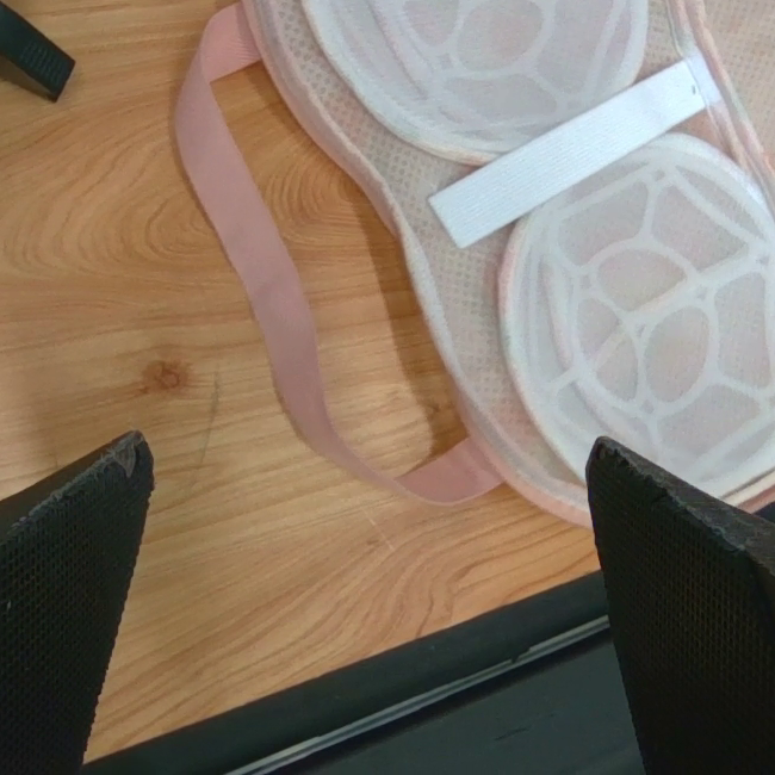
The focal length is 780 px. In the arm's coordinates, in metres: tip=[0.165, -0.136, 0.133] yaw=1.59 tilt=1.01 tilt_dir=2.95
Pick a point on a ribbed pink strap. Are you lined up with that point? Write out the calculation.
Ribbed pink strap: at (447, 481)
Going straight down, the gripper lands at: (253, 441)
Gap right in the picture ≈ 0.075 m
Gap up in the picture ≈ -0.015 m
Picture right, in the arm's axes = (cos(yaw), sin(yaw)) = (cos(1.59), sin(1.59)) = (-0.019, 1.000)
Picture up, in the arm's axes = (-sin(yaw), cos(yaw)) = (-1.000, -0.019)
Move = gap right × picture right + gap up × picture up = 0.075 × (-0.019, 1.000) + (-0.015) × (-1.000, -0.019) = (0.014, 0.075) m
Goal = tip + move = (0.165, -0.136) + (0.014, 0.075) = (0.179, -0.061) m
Length of the move = √(0.014² + 0.075²) = 0.076 m
Lined up (within 0.02 m)? 0.076 ≥ 0.02, so no
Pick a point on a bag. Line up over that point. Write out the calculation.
Bag: at (643, 153)
Going straight down, the gripper lands at: (253, 441)
Gap right in the picture ≈ 0.151 m
Gap up in the picture ≈ 0.116 m
Picture right, in the arm's axes = (cos(yaw), sin(yaw)) = (cos(1.59), sin(1.59)) = (-0.019, 1.000)
Picture up, in the arm's axes = (-sin(yaw), cos(yaw)) = (-1.000, -0.019)
Move = gap right × picture right + gap up × picture up = 0.151 × (-0.019, 1.000) + 0.116 × (-1.000, -0.019) = (-0.119, 0.149) m
Goal = tip + move = (0.165, -0.136) + (-0.119, 0.149) = (0.046, 0.013) m
Length of the move = √((-0.119)² + 0.149²) = 0.191 m
Lined up already (within 0.02 m)? 0.191 ≥ 0.02, so no
